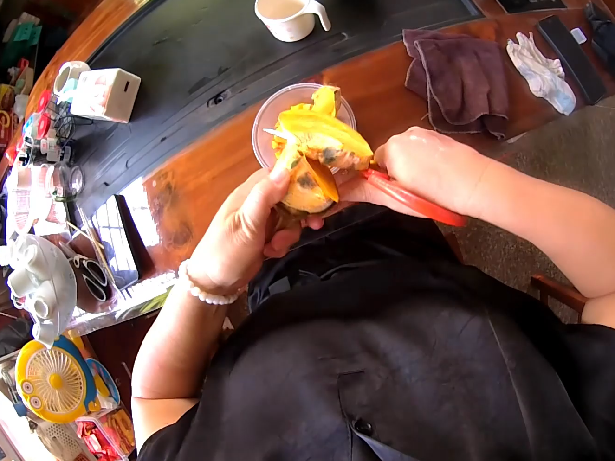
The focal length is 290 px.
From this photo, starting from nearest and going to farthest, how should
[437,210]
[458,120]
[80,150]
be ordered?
1. [437,210]
2. [458,120]
3. [80,150]

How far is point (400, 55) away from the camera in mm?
319

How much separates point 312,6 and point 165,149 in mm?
311

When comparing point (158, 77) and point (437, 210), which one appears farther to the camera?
point (158, 77)

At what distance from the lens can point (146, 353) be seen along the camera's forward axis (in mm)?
252

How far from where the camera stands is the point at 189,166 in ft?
1.280

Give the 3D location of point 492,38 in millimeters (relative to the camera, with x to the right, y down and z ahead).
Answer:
(275, -283, 282)

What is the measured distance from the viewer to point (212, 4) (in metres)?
0.377

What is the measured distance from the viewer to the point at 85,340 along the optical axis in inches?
22.49

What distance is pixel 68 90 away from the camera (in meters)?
0.368

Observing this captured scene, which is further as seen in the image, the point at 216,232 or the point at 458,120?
the point at 458,120

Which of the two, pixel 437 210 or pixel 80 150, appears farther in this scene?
pixel 80 150

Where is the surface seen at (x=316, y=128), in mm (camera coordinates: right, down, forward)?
(8, -91, 244)

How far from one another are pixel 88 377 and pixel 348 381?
810mm

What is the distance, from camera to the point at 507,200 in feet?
0.569

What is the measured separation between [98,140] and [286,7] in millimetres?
439

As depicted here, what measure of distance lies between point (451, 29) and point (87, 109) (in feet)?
1.997

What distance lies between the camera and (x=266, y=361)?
0.224m

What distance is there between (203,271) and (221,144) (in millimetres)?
220

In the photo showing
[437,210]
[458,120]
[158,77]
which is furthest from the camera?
[158,77]

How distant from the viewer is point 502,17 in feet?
0.904

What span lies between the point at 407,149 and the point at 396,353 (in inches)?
6.42

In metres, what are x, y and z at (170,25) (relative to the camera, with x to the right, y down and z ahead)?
(-0.262, -0.396, 0.397)
